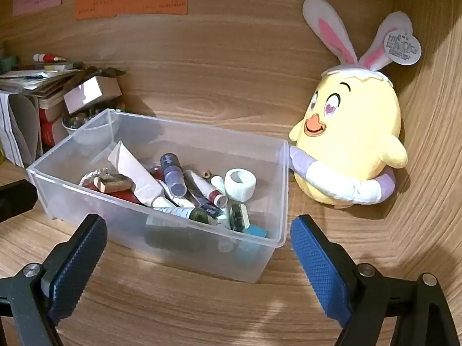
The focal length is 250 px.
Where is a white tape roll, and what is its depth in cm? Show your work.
Location: (238, 181)
Edges: (224, 182), (255, 188)
Size in the image = √((255 - 224)² + (188 - 182)²) = 32 px
True size ≈ 3.8 cm
Distance = focal length × true size / size in the image = 250 × 3.8 / 32 = 29.7 cm
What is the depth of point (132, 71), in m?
0.405
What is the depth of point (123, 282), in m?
0.209
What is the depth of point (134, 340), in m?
0.159
